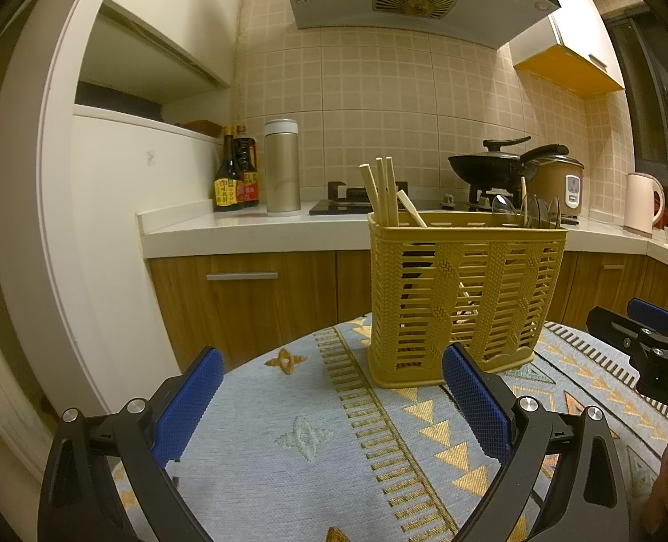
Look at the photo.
- relative depth the point at (x=128, y=152) wrt the patterned blue cloth located at (x=289, y=445): 21.2 cm
- Euclidean distance the wok located at (x=489, y=165) to the yellow plastic utensil basket located at (x=462, y=302): 63.6 cm
- distance the rice cooker located at (x=560, y=183) to the kitchen counter located at (x=245, y=227): 105.8 cm
- the point at (x=198, y=336) depth (from camera): 53.6 cm
- camera-to-kitchen counter located at (x=245, y=227) distance: 44.9 cm
- the steel flask located at (x=282, y=174) distance from viewpoint: 51.4 cm
- the wok located at (x=489, y=165) camera range: 63.3 cm
